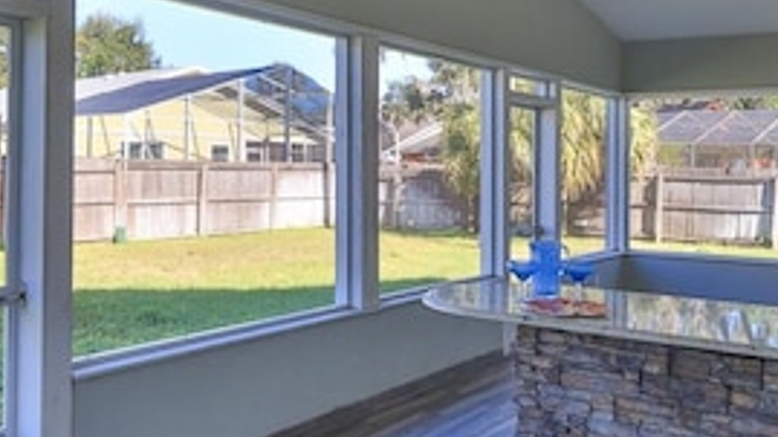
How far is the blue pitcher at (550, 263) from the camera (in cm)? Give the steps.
Opposite edges: (548, 237), (546, 298)
Physical span ≈ 24.0 cm
Span in the image = √((548 - 546)² + (298 - 237)²) = 61 px
Focal length ≈ 830 px
Distance from the camera = focal length · physical span / span in the image = 830 · 24.0 / 61 = 326.6 cm
